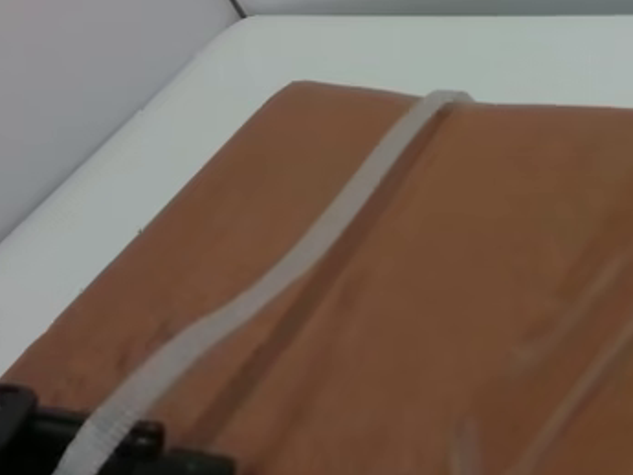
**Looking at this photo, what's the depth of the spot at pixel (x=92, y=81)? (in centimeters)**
83.6 centimeters

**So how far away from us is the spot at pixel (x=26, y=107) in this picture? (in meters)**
0.806 meters

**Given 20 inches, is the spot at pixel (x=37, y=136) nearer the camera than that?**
no

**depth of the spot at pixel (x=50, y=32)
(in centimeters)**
80.9 centimeters

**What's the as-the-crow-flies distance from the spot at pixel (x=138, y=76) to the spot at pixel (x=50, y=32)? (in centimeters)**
8.1 centimeters

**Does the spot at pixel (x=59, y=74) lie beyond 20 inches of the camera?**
yes

